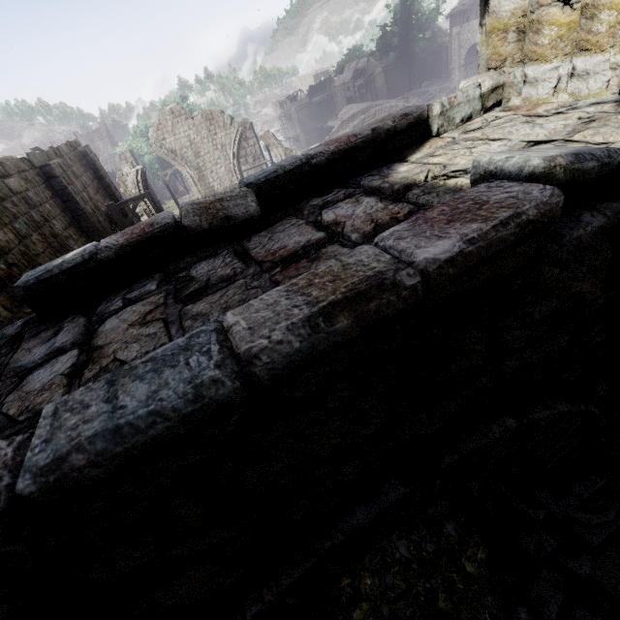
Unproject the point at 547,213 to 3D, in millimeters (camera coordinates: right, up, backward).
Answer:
(754, 305, -982)

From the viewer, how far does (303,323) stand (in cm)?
82

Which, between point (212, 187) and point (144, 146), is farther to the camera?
point (144, 146)

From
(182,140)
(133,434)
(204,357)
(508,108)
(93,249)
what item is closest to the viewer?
(133,434)

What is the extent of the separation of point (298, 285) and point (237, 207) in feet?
4.86

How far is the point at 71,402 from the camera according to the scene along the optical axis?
85cm

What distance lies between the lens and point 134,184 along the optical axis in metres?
18.9

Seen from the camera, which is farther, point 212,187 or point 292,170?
point 212,187

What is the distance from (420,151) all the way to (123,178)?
31.1m

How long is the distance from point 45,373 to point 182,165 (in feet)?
68.8

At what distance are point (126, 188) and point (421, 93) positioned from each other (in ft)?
150

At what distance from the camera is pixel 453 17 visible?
44812 mm

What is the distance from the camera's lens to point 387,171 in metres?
2.38

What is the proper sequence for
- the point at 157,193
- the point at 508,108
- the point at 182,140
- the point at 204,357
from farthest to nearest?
the point at 157,193 → the point at 182,140 → the point at 508,108 → the point at 204,357

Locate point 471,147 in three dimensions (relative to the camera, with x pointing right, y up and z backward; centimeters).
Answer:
(117, 118, -225)

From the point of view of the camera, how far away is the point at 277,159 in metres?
21.2

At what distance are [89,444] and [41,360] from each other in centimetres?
135

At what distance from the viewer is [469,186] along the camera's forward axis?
1.77 m

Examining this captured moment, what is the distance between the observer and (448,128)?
2699 mm

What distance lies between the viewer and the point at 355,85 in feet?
230

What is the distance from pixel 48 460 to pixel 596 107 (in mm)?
3418

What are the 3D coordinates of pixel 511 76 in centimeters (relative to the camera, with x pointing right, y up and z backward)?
(177, 206, -272)

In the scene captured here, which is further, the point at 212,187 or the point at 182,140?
the point at 212,187
